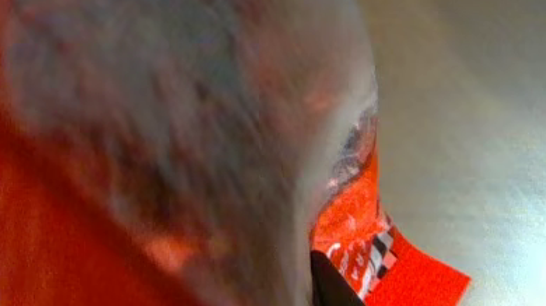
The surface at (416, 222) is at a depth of 20.0 centimeters.
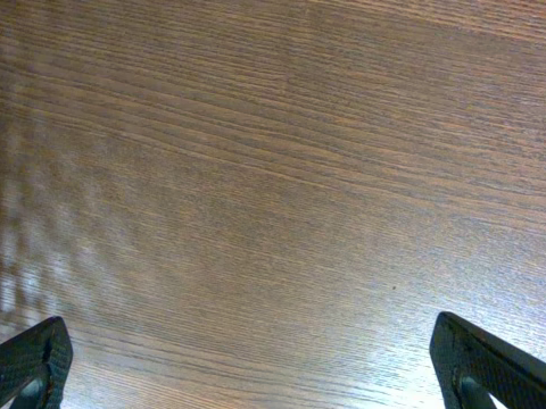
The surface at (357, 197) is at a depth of 24.0 centimeters.
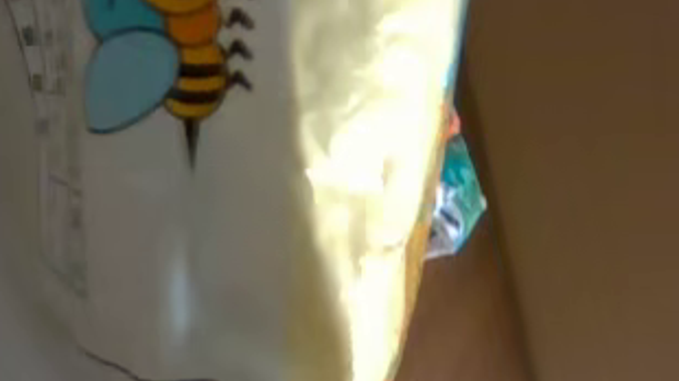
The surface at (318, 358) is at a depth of 6.3 centimeters.
